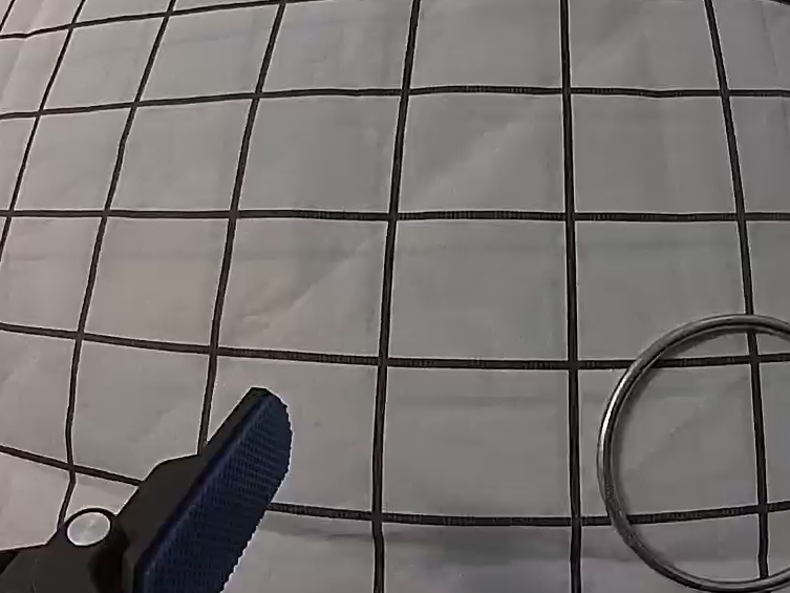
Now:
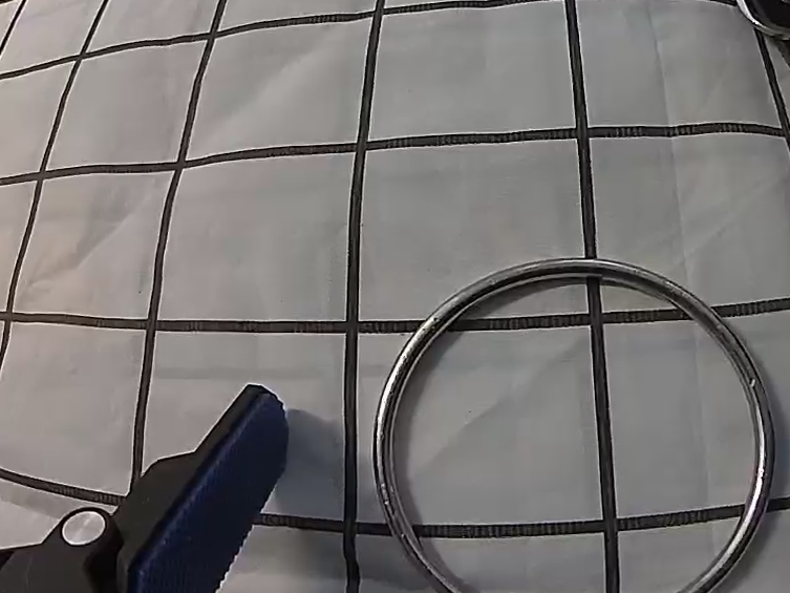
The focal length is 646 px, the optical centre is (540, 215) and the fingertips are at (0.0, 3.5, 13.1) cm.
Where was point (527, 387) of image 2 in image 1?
[707, 409]
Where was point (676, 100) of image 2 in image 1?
out of view
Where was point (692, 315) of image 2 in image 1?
out of view
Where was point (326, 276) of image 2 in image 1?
[550, 324]
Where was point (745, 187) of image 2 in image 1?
out of view
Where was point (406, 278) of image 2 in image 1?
[615, 326]
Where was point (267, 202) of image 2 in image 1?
[490, 259]
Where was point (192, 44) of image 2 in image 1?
[385, 99]
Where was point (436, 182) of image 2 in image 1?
[634, 250]
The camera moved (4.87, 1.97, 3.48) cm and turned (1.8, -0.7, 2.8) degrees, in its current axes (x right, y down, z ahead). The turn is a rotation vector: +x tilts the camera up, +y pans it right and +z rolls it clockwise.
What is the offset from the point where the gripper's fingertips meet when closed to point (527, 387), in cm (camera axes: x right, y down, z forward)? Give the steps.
In image 1: (707, 409)
Lens distortion: small
Corrected for the turn = (707, 409) rotated by (-1.8, 0.7, -2.8) degrees = (727, 423)
Parallax in x = 727 − 527 = 200 px
Pixels from centre = 727 − 540 = 187 px
Depth = (focal length × move right − pixels from centre × move ahead) / parallax = (646 × 4.87 − 187 × 3.48) / 200 = (3146.02 − 650.76) / 200 = 2495.26 / 200 = 12.5 cm
Right of the camera = (x − centre x) × depth / focal length = (527 − 540) × 12.5 / 646 = -0.3 cm
Down from the camera = (y − centre y) × depth / focal length = (387 − 215) × 12.5 / 646 = 3.3 cm
From the fingertips = (right, down, depth) − fingertips = (-0.3, 3.3, 12.5) − (0.0, 3.5, 13.1) = (-0.3, -0.2, -0.6) cm
If I closed now, would that point be between the fingertips? yes
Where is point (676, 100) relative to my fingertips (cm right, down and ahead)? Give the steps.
In image 1: out of view, so can't triangulate
Depth ≈ 14.0 cm
Right of the camera = (x − centre x) × depth / focal length = (676 − 540) × 14.0 / 646 = 2.9 cm
Down from the camera = (y − centre y) × depth / focal length = (100 − 215) × 14.0 / 646 = -2.5 cm
From the fingertips = (right, down, depth) − fingertips = (2.9, -2.5, 14.0) − (0.0, 3.5, 13.1) = (2.9, -6.0, 0.9) cm
If I closed now, would that point be between the fingertips? no
